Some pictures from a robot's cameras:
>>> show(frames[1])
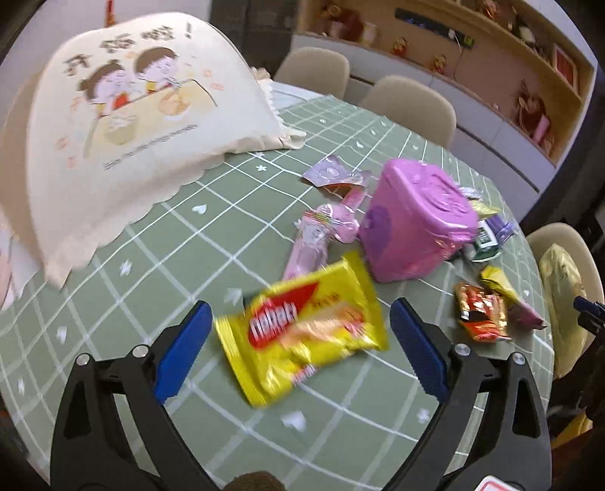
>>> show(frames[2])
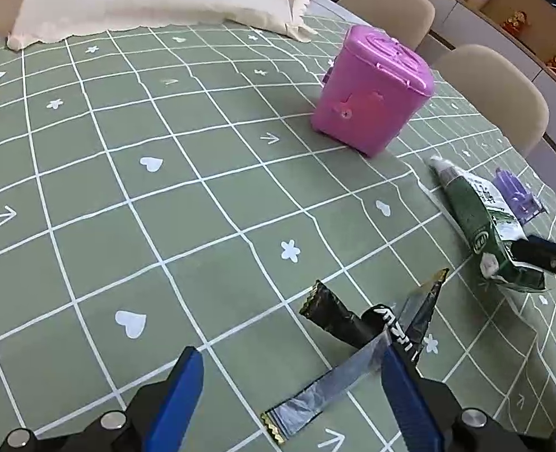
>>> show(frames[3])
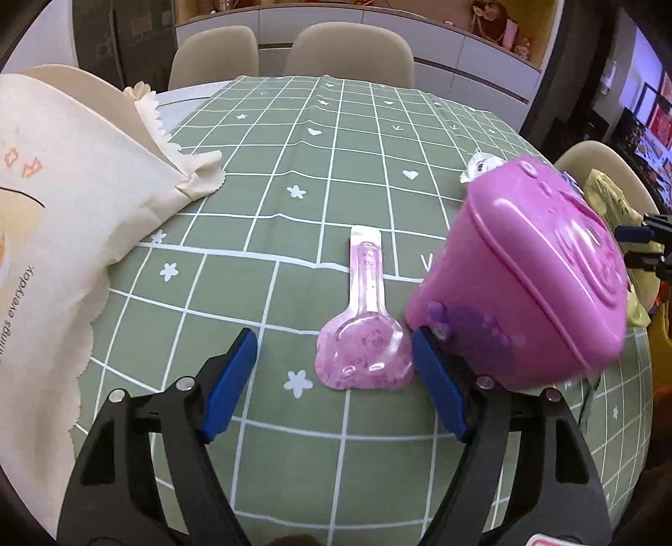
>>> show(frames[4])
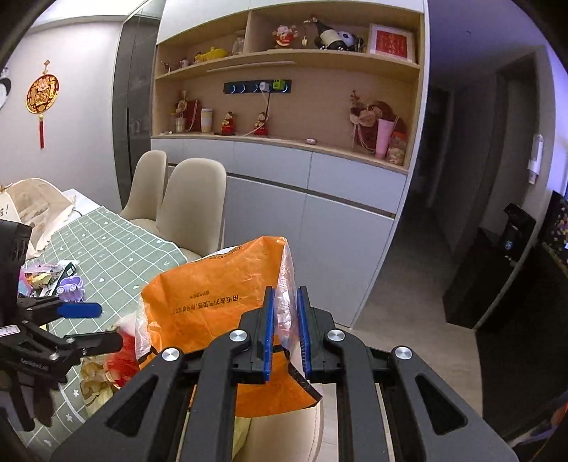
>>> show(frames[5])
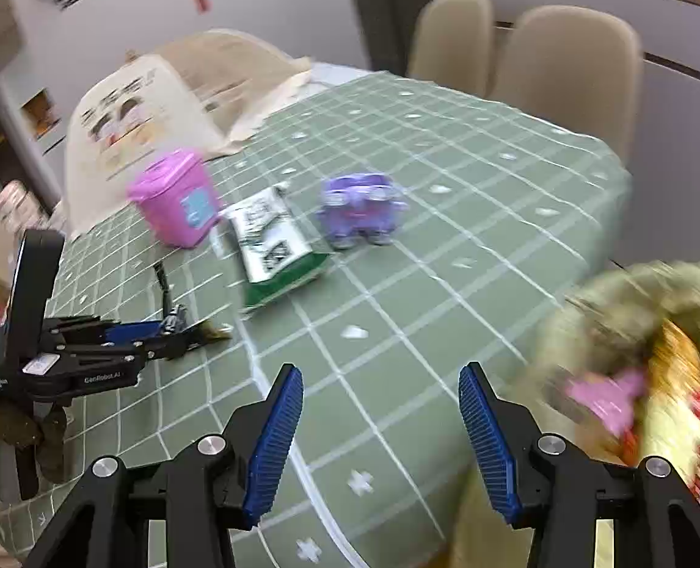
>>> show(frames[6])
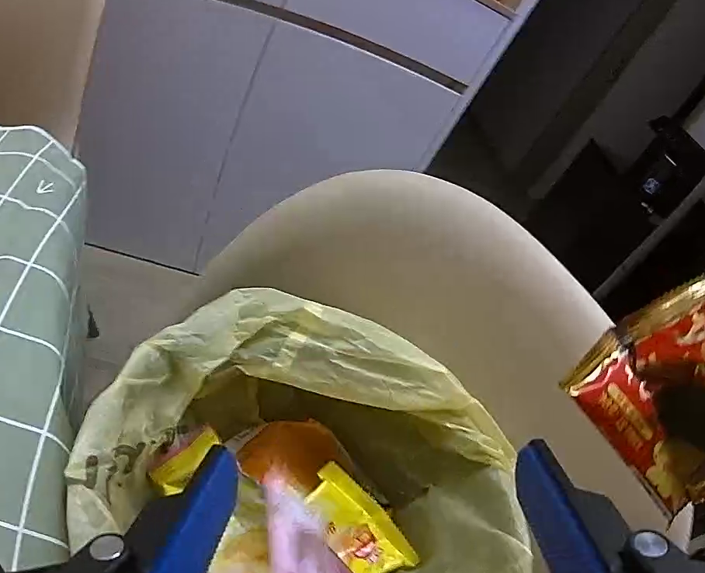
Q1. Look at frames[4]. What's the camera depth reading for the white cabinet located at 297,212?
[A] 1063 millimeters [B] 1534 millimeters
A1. A

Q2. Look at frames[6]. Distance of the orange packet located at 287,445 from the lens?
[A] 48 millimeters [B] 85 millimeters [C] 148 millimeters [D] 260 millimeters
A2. D

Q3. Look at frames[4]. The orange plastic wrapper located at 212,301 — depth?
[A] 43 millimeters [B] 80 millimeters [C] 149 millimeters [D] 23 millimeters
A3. C

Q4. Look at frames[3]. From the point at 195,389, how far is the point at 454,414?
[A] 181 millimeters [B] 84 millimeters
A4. B

